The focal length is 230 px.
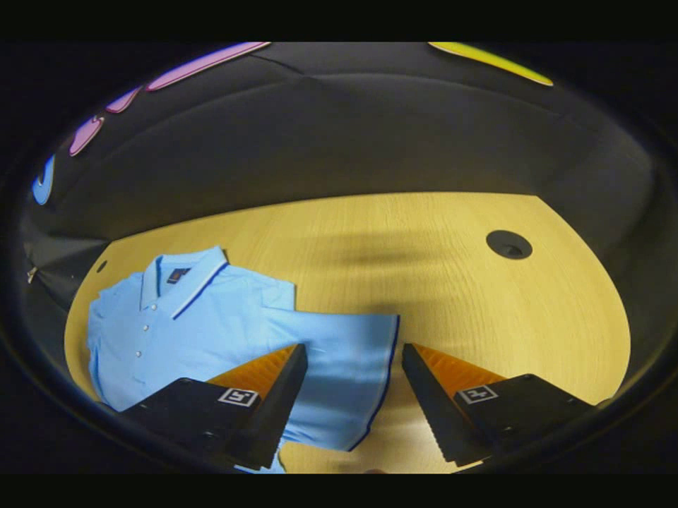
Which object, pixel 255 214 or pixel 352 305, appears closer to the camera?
pixel 352 305

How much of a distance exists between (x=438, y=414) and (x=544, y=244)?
0.260 meters

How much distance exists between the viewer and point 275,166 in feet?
0.896

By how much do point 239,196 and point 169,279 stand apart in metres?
0.182

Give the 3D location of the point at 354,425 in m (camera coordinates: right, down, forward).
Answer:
(0.009, 0.133, 0.111)

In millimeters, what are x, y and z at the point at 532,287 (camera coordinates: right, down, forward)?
(189, 36, 159)

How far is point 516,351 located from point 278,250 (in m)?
0.273

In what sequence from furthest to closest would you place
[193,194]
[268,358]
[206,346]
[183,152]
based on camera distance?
[193,194], [183,152], [206,346], [268,358]

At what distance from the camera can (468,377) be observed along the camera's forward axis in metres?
0.082

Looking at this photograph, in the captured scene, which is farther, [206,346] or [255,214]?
[255,214]

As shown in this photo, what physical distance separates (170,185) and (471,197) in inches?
18.72

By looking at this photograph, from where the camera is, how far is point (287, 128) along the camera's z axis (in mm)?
216

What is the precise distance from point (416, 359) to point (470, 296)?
9.5 cm

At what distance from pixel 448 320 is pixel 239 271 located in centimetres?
22.5

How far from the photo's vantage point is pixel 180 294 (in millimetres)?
226

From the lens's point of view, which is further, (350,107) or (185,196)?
(185,196)

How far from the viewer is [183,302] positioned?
217mm

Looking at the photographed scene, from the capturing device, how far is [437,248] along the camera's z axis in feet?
0.729

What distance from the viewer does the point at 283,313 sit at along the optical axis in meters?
0.193

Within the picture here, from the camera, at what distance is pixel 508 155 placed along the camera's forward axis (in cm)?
21.4

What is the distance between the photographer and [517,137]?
0.184 metres

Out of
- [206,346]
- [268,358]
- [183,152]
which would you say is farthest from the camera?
[183,152]

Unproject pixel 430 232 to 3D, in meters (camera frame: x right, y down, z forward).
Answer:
(0.105, -0.029, 0.242)
